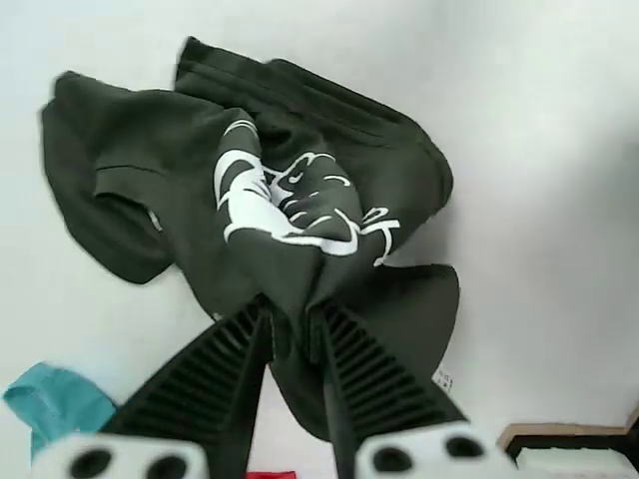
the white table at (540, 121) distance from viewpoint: 24.3 cm.
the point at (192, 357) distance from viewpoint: 9.9 cm.
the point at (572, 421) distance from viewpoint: 26.8 cm.
